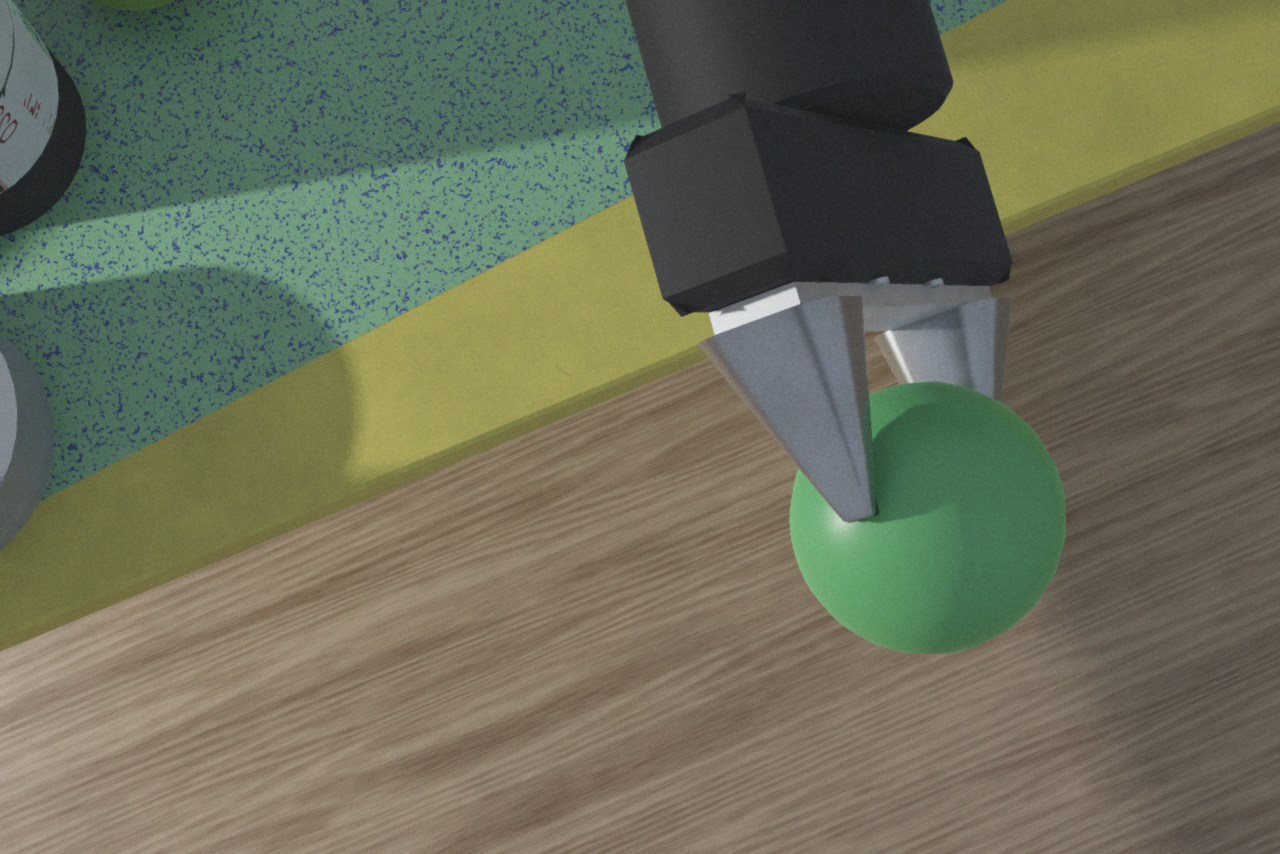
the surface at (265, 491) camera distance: 73.6 cm.
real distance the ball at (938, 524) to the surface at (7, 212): 44.9 cm.
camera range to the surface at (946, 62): 46.0 cm.
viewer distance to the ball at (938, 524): 42.8 cm.
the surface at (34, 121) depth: 69.8 cm.
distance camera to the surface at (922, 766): 136.8 cm.
